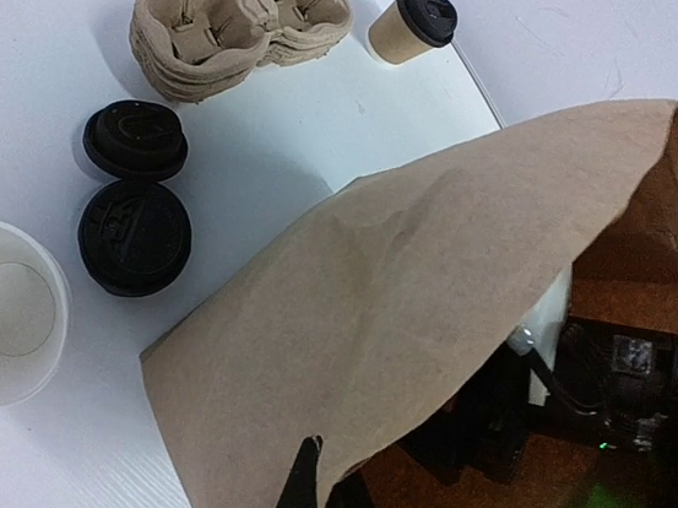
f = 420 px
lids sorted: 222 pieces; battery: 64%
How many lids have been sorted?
222 pieces
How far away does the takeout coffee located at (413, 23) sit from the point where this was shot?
422 mm
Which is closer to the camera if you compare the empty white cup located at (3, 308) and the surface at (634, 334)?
the surface at (634, 334)
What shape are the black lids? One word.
Round
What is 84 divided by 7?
84 divided by 7 is 12.
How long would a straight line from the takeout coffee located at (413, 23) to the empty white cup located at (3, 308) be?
479 mm
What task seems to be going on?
The gripper seems to be handling a piece of brown paper over a white table.
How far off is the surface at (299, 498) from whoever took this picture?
67 mm
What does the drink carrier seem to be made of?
Molded paper pulp
